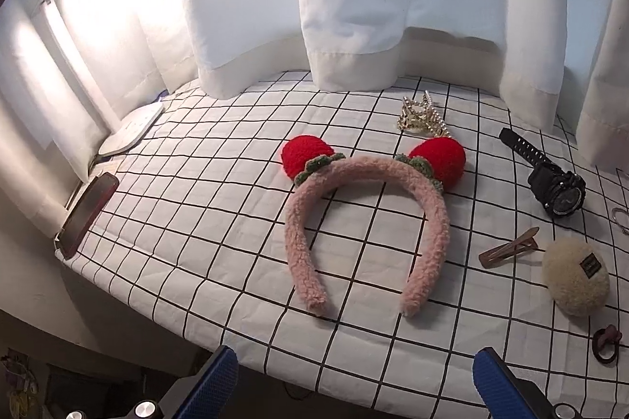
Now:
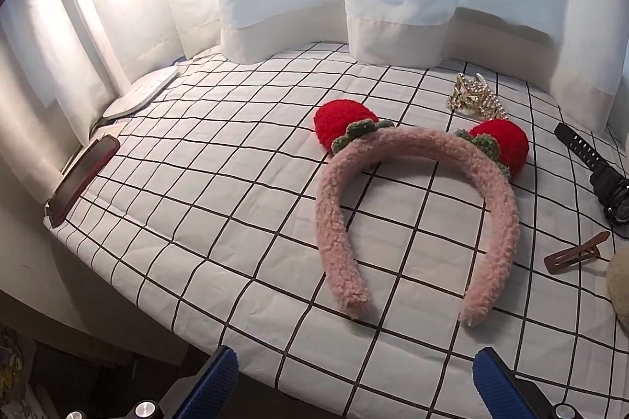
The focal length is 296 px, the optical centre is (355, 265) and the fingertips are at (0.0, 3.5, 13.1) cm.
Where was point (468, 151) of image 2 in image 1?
[406, 172]
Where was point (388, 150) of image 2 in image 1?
[341, 178]
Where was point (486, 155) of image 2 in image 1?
[422, 174]
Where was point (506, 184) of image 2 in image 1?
[438, 197]
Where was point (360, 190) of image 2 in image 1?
[321, 214]
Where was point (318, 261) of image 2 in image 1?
[289, 275]
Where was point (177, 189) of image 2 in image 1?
[175, 222]
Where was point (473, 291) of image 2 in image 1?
[407, 289]
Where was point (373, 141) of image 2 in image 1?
[327, 173]
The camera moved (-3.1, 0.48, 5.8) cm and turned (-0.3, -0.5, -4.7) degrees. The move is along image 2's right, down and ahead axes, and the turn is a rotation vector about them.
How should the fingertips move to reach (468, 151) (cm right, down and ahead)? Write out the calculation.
In image 1: (406, 172)
Lens distortion: too large to triangulate
Estimated depth: about 20.4 cm
Right of the camera: about 8.7 cm
Down from the camera: about -8.8 cm
From the fingertips = (right, down, depth) - fingertips = (8.7, -8.8, 20.4) - (0.0, 3.5, 13.1) = (8.7, -12.3, 7.3) cm
Between the fingers? no
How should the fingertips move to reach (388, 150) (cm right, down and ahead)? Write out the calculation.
In image 1: (341, 178)
Lens distortion: too large to triangulate
Estimated depth: about 22.2 cm
Right of the camera: about 2.6 cm
Down from the camera: about -9.1 cm
From the fingertips = (right, down, depth) - fingertips = (2.6, -9.1, 22.2) - (0.0, 3.5, 13.1) = (2.6, -12.6, 9.1) cm
Between the fingers? no
